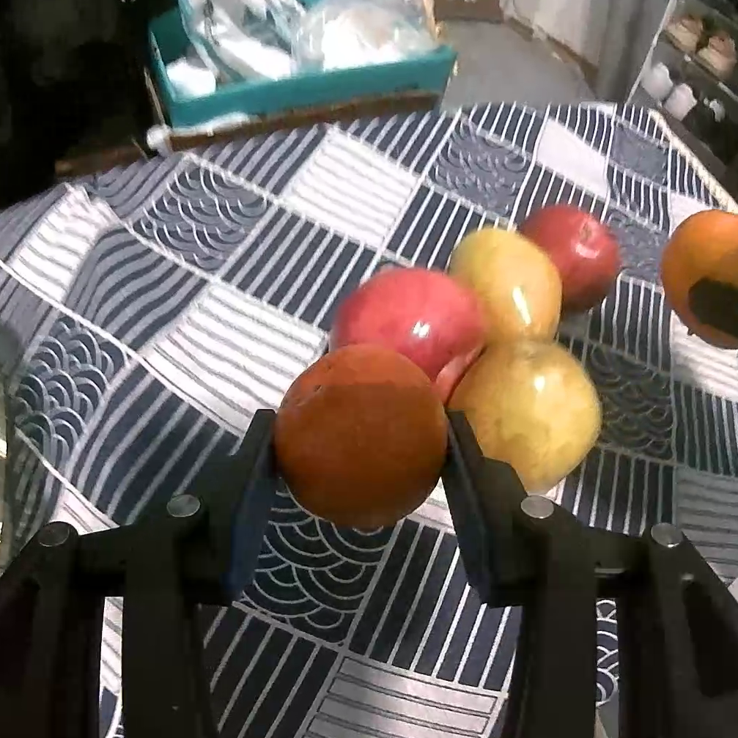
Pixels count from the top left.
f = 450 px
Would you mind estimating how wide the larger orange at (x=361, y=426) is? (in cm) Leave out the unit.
4.0
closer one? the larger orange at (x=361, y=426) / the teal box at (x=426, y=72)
larger orange
